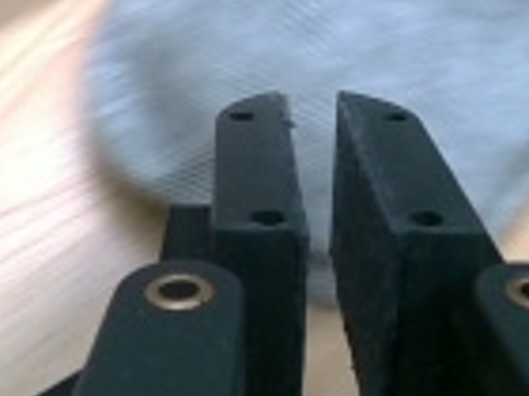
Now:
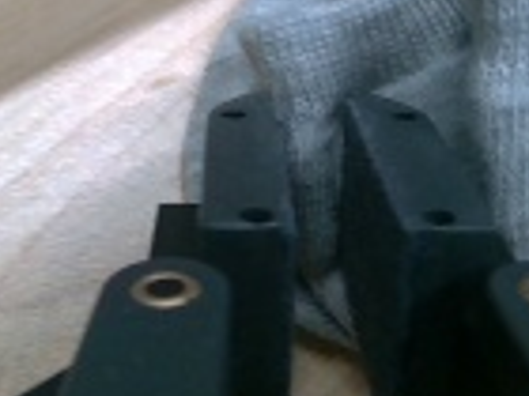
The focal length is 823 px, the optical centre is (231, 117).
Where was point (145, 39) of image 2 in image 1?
out of view
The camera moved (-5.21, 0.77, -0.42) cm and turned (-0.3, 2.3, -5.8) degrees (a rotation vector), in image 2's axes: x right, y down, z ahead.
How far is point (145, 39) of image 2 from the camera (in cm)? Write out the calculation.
Same point in image 1: out of view, so can't triangulate
Depth by eye ≈ 13.1 cm
